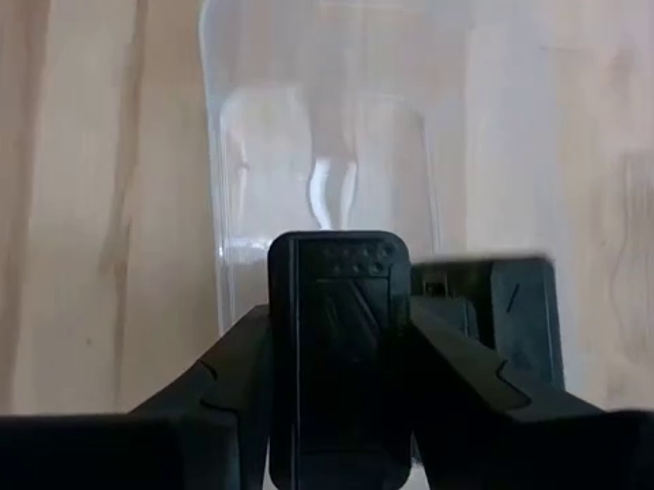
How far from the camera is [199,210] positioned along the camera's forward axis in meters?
0.224

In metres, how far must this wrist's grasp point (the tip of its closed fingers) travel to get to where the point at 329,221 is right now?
0.137

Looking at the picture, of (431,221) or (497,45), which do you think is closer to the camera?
(431,221)

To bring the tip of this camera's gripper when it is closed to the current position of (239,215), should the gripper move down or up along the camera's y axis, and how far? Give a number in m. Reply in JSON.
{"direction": "up", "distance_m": 0.034}

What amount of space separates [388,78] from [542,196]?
0.394 feet

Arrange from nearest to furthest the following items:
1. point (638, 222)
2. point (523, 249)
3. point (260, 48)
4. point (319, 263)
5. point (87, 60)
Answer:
point (319, 263) < point (87, 60) < point (260, 48) < point (523, 249) < point (638, 222)

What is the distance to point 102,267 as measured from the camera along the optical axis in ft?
0.686

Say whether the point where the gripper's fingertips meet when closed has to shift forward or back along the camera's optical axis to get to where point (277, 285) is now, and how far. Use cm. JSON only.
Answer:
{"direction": "back", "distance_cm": 1.7}

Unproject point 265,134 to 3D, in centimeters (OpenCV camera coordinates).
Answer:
(-3.4, -6.0, 23.7)

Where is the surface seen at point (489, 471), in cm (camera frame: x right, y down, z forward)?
(2.2, 3.1, 6.2)

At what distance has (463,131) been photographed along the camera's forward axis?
0.270 meters

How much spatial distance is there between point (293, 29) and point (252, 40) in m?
0.025

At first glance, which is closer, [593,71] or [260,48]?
[260,48]

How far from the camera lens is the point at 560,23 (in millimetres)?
296

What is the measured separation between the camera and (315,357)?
9.0 centimetres

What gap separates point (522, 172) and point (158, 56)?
8.71 inches

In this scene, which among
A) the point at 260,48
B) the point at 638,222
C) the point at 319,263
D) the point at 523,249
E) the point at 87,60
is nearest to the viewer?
the point at 319,263

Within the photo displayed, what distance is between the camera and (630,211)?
0.297 metres

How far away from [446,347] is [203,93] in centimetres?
19.9

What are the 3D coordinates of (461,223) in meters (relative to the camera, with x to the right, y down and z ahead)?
(0.078, -0.012, 0.264)

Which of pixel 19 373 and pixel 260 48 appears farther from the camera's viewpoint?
pixel 260 48

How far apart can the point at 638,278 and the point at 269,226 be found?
24.0 cm

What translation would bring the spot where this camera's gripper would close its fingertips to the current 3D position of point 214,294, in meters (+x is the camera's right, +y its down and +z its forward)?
(-0.061, 0.007, 0.113)

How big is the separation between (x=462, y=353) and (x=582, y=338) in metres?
0.244

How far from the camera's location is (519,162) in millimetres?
279

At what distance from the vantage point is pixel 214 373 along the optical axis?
68 mm

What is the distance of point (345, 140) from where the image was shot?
0.817ft
